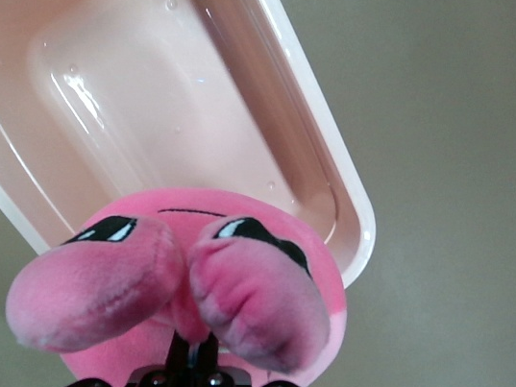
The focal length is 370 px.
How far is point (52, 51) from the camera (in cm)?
35.7
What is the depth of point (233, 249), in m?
0.135
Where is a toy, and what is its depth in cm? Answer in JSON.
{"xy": [196, 263], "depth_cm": 13.8}
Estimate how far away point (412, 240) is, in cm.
44.5
